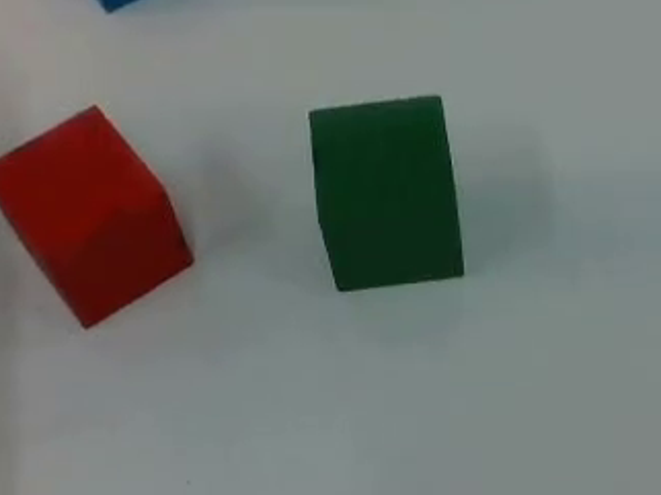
Going straight to the green cube at (382, 169) from the red cube at (87, 206), does the wrist move toward the image's right or left side? Format: JSON Answer: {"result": "right"}
To bring the red cube at (87, 206) horizontally closer to the green cube at (382, 169), is moving it leftward in the image the wrong way? Format: JSON Answer: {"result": "yes"}
